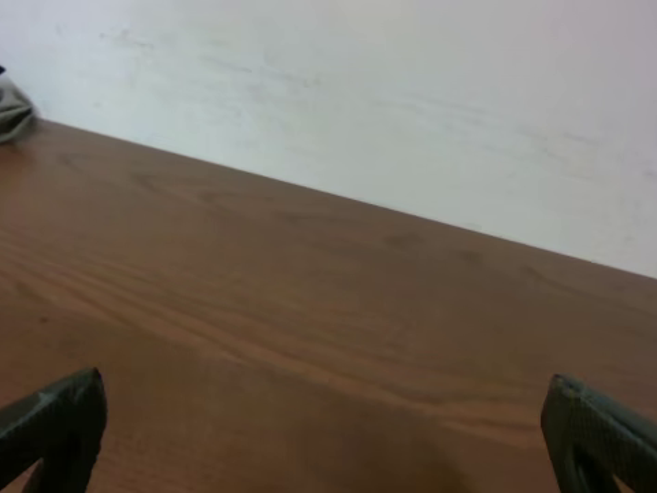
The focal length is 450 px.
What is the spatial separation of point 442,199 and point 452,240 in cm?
5.9

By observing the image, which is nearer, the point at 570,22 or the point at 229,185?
the point at 570,22

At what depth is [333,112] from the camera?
56.6 cm

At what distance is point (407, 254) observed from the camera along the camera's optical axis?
512 millimetres

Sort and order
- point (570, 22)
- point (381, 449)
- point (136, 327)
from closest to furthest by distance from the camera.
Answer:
point (381, 449) → point (136, 327) → point (570, 22)

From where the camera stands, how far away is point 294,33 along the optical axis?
0.53 metres

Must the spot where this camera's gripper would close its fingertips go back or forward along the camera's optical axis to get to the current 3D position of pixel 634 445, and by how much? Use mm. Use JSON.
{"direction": "back", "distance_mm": 26}

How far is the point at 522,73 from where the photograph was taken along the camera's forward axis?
49.9 cm

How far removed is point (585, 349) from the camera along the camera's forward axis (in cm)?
41.6

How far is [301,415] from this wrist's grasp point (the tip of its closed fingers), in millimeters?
216

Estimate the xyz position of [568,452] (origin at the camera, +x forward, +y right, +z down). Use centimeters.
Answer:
(8.6, 4.7, 4.0)

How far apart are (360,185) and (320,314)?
10.15 inches

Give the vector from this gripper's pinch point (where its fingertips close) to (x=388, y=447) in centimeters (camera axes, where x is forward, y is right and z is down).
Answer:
(19.2, 4.0, 9.5)

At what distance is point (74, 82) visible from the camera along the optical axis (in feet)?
2.05

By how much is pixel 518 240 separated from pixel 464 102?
196 mm

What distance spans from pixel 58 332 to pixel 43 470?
281mm

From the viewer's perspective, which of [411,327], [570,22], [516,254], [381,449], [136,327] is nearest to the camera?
[381,449]

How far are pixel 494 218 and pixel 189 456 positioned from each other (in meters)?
0.47

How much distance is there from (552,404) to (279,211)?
470 mm

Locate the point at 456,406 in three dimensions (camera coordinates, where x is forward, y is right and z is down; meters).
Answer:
(0.328, 0.094, 0.118)

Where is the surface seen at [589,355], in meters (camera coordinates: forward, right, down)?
(0.408, 0.240, 0.100)

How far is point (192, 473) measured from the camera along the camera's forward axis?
249 mm

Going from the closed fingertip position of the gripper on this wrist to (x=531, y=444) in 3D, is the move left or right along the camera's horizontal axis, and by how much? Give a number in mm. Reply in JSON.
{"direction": "right", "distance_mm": 143}

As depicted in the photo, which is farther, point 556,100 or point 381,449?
point 556,100

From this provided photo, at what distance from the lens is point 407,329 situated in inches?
15.51

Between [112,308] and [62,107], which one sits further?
[62,107]

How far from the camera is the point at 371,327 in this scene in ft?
1.27
